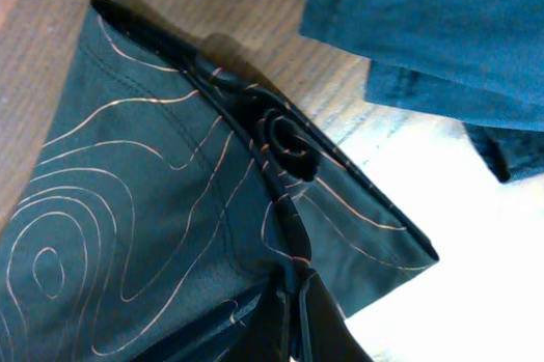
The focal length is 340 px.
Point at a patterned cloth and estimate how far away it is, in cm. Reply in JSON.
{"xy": [197, 200], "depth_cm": 16.6}
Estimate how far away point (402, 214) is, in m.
0.17
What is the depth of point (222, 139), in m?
0.15
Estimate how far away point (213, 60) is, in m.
0.15
